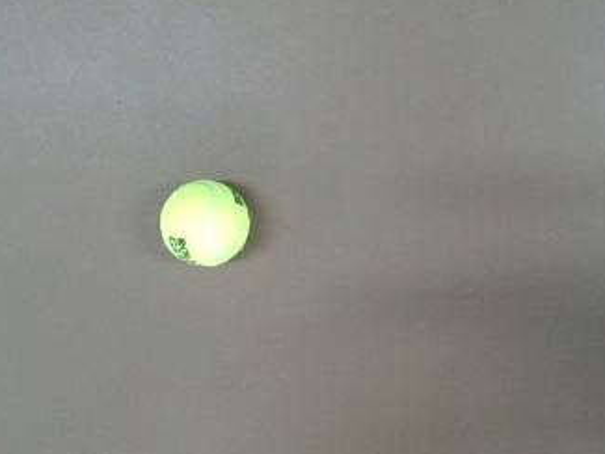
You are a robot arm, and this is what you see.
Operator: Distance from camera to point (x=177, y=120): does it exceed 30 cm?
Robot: Yep
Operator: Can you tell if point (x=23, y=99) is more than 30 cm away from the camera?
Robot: Yep
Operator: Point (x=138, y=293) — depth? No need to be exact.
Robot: 62 cm
